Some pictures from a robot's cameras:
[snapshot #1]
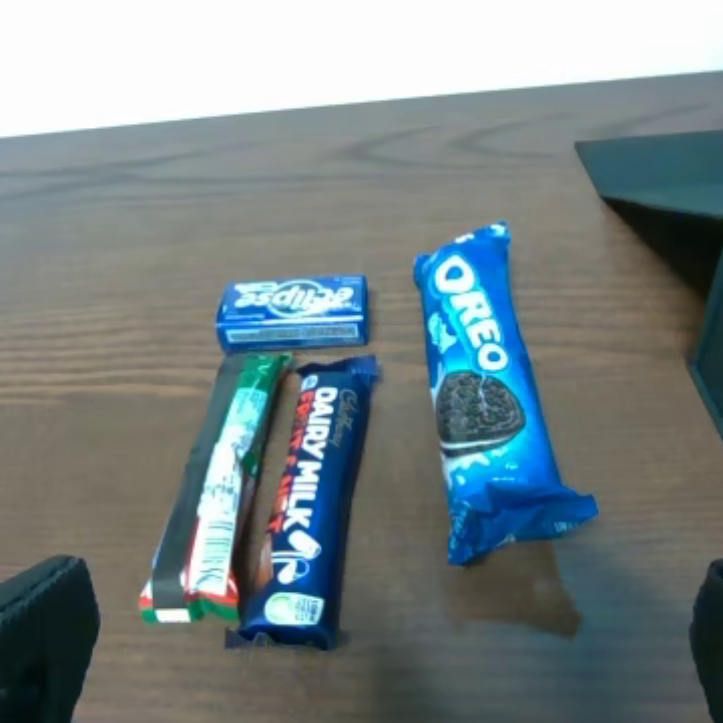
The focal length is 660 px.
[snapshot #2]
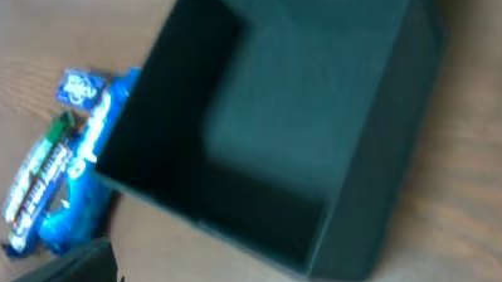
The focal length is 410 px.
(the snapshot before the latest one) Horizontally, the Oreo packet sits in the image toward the right.
